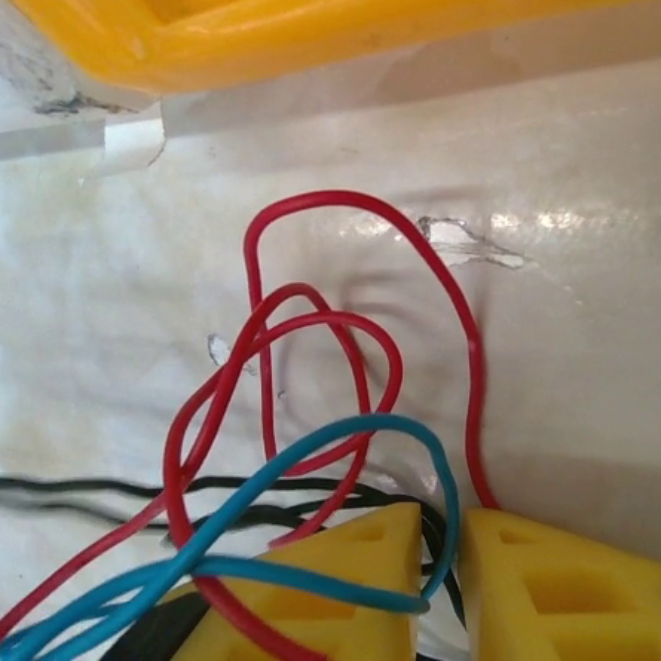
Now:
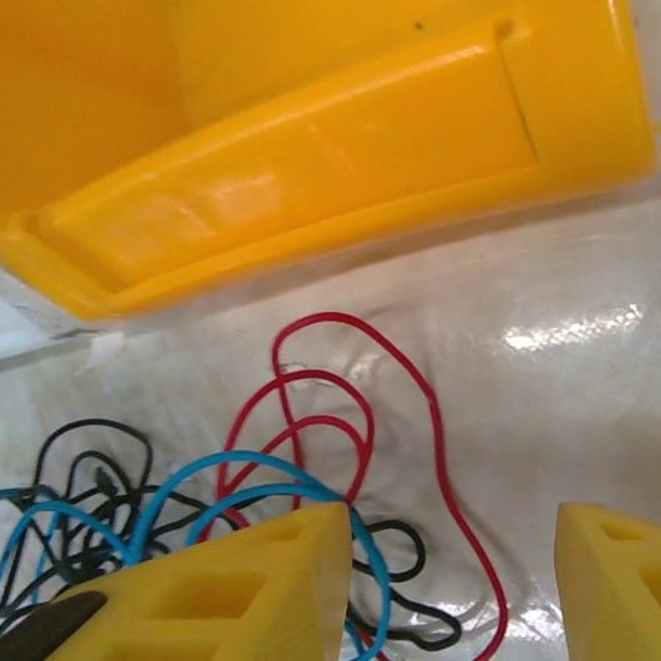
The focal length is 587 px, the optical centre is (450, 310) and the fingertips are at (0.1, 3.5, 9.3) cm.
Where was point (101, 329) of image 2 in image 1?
[125, 105]
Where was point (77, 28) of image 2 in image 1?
out of view
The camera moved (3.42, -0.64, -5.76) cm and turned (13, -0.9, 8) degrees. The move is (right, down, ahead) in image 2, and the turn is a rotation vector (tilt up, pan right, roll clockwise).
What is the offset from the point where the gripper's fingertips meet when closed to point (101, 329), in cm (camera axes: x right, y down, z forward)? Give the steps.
In image 1: (125, 105)
Lens distortion: small
With the camera's turn undone = (125, 105) rotated by (-13, 0.9, -8) degrees = (135, 290)
Parallax in y = 290 − 329 = -39 px
Pixels from centre = 290 − 310 = -20 px
Depth = (focal length × move down − pixels from centre × move ahead) ÷ parallax = (587 × (-0.64) − (-20) × (-5.76)) ÷ (-39) = (-375.68 − 115.2) ÷ (-39) = -490.88 ÷ (-39) = 12.6 cm
Right of the camera = (x − centre x) × depth ÷ focal length = (101 − 450) × 12.6 ÷ 587 = -7.5 cm
Down from the camera = (y − centre y) × depth ÷ focal length = (329 − 310) × 12.6 ÷ 587 = 0.4 cm
Offset = (right, down, depth) − fingertips = (-7.5, 0.4, 12.6) − (0.1, 3.5, 9.3) = (-7.6, -3.1, 3.3) cm
Would the fingertips close on that exact spot? no
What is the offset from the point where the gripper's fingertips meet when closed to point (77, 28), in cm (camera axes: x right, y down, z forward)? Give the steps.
In image 1: out of view, so can't triangulate
Depth ≈ 12.7 cm
Right of the camera ≈ -8.2 cm
Down from the camera ≈ -6.2 cm
Offset = (right, down, depth) − fingertips = (-8.2, -6.2, 12.7) − (0.1, 3.5, 9.3) = (-8.3, -9.7, 3.4) cm
Would the fingertips close on that exact spot? no
